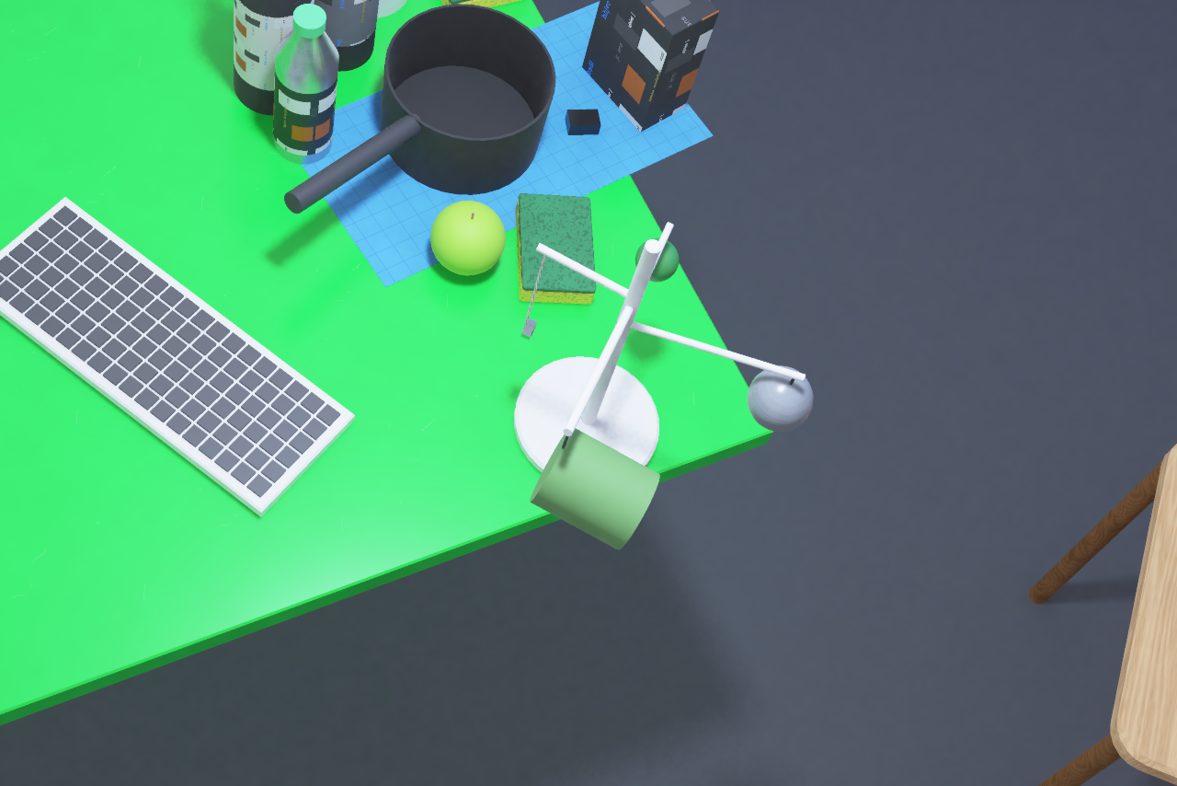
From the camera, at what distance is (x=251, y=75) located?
1735 mm

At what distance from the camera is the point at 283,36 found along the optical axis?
1682mm

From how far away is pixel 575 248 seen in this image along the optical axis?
1739mm

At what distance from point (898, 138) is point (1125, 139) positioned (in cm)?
41.0

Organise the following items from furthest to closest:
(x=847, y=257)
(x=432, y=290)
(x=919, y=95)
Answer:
1. (x=919, y=95)
2. (x=847, y=257)
3. (x=432, y=290)

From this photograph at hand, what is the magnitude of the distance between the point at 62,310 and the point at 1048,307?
1689 millimetres

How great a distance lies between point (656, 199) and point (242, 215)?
3.717 feet

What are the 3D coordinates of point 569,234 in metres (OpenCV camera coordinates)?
(-0.019, -0.158, 1.746)

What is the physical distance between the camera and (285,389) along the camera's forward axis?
1623mm

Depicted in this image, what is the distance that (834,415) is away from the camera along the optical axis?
8.601 feet

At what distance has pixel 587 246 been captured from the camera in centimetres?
174.3

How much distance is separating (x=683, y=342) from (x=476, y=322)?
11.31 inches

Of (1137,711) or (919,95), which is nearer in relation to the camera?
(1137,711)

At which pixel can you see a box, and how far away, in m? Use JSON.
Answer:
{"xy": [648, 54], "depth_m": 1.771}

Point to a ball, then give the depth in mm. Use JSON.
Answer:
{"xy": [779, 401], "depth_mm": 1486}

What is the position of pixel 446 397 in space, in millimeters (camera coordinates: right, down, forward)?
(-135, 4, 1665)

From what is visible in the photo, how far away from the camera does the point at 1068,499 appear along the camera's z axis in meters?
2.624

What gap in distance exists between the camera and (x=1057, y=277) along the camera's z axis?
9.257ft

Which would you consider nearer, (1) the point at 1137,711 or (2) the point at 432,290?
(2) the point at 432,290
